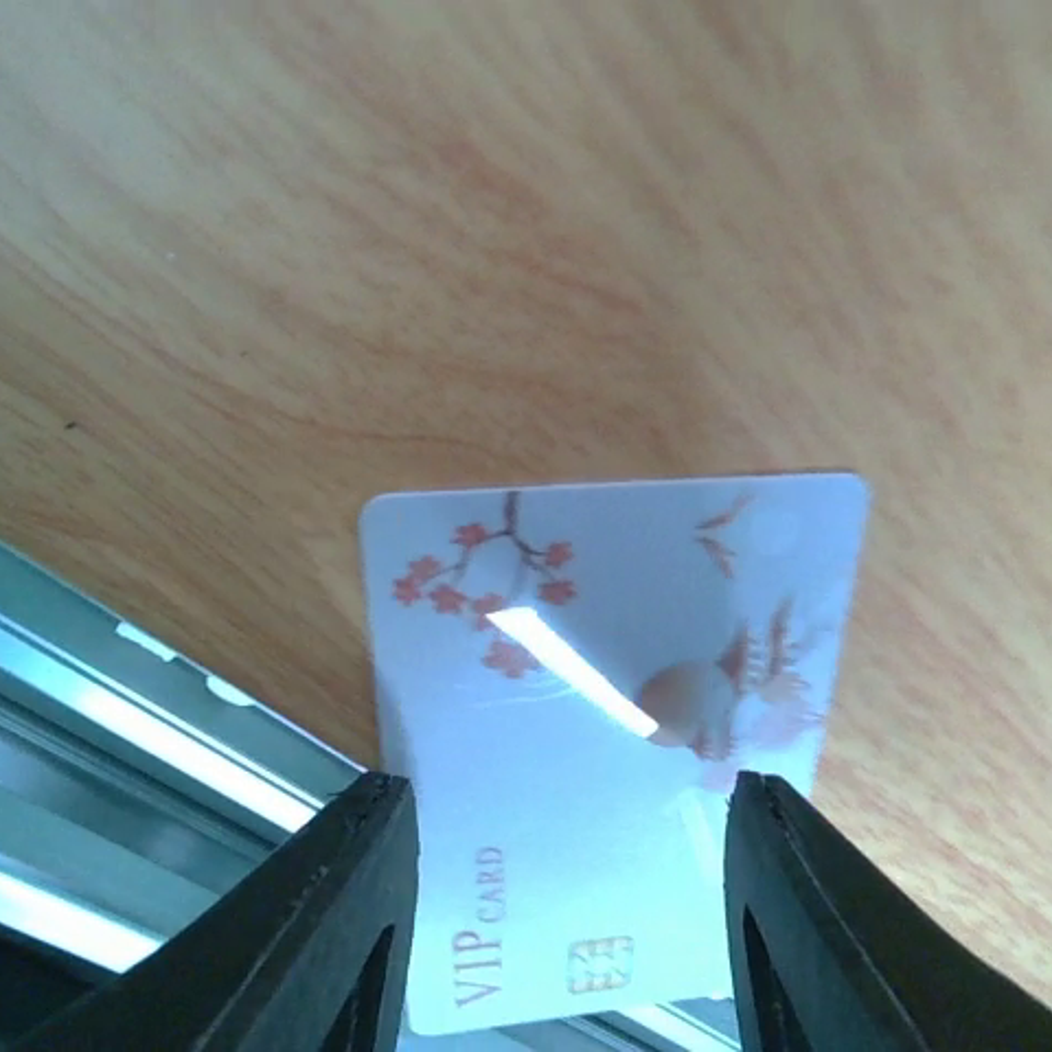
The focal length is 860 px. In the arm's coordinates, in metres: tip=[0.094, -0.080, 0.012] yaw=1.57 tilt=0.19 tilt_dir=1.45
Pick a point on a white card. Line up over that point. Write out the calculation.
White card: at (605, 636)
Spot straight below the gripper: (559, 777)
Error right in the picture ≈ 0.005 m
Error up in the picture ≈ 0.019 m
Picture right, in the arm's axes = (cos(yaw), sin(yaw)) = (cos(1.57), sin(1.57)) = (0.001, 1.000)
Picture up, in the arm's axes = (-sin(yaw), cos(yaw)) = (-1.000, 0.001)
Move = error right · picture right + error up · picture up = 0.005 · (0.001, 1.000) + 0.019 · (-1.000, 0.001) = (-0.019, 0.005) m
New position = tip + move = (0.094, -0.080) + (-0.019, 0.005) = (0.075, -0.075) m
Distance to move = √((-0.019)² + 0.005²) = 0.01965 m
Lined up to begin with (within 0.02 m)? 0.01965 < 0.02, so yes
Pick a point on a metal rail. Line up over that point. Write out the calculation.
Metal rail: at (47, 702)
Spot straight below the gripper: (559, 777)
Error right in the picture ≈ -0.061 m
Error up in the picture ≈ 0.006 m
Picture right, in the arm's axes = (cos(yaw), sin(yaw)) = (cos(1.57), sin(1.57)) = (0.001, 1.000)
Picture up, in the arm's axes = (-sin(yaw), cos(yaw)) = (-1.000, 0.001)
Move = error right · picture right + error up · picture up = -0.061 · (0.001, 1.000) + 0.006 · (-1.000, 0.001) = (-0.006, -0.061) m
New position = tip + move = (0.094, -0.080) + (-0.006, -0.061) = (0.088, -0.141) m
Distance to move = √((-0.006)² + (-0.061)²) = 0.061 m
Lined up to begin with (within 0.02 m)? 0.061 ≥ 0.02, so no
